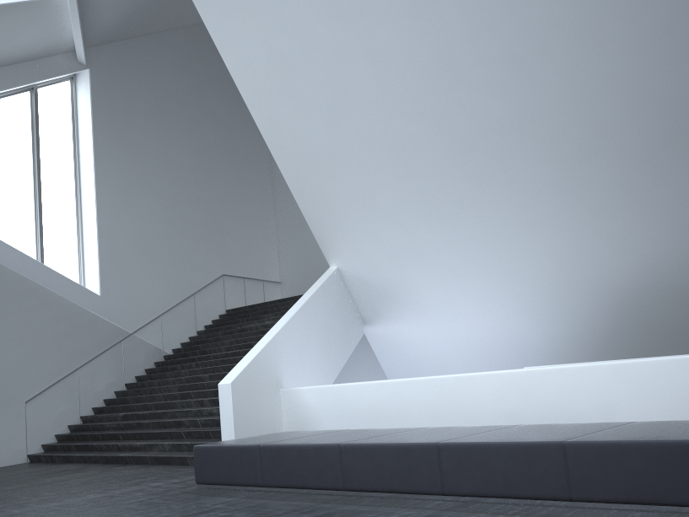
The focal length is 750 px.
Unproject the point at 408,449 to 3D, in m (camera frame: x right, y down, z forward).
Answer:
(0.56, 1.67, 6.48)

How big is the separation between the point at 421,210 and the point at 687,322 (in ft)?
16.0

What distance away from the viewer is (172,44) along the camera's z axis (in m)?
22.7

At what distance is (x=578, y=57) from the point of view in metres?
9.41

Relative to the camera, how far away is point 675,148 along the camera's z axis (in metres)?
9.69

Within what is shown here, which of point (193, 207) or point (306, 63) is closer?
point (306, 63)

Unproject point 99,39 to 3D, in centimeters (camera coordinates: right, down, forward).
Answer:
(-630, -564, 1948)

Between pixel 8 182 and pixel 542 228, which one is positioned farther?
pixel 8 182

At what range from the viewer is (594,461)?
211 inches

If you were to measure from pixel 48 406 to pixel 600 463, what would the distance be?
14.1 metres

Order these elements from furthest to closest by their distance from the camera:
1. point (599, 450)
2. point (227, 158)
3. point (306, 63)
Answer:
1. point (227, 158)
2. point (306, 63)
3. point (599, 450)

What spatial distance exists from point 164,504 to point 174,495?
2.20 ft

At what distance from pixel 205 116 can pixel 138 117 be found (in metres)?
3.20

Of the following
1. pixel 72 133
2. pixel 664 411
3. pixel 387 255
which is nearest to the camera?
pixel 664 411

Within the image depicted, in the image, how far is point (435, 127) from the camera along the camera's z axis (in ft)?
38.7

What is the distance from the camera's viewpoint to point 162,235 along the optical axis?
821 inches

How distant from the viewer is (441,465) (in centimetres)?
623

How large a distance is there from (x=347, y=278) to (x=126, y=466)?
6.72 meters

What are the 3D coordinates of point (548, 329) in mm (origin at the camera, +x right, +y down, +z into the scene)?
(3988, 1386, 14556)

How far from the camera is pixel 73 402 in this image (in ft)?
56.2

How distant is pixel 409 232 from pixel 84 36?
10.1 m

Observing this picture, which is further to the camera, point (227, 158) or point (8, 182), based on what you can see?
point (227, 158)

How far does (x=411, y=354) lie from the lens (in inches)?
737
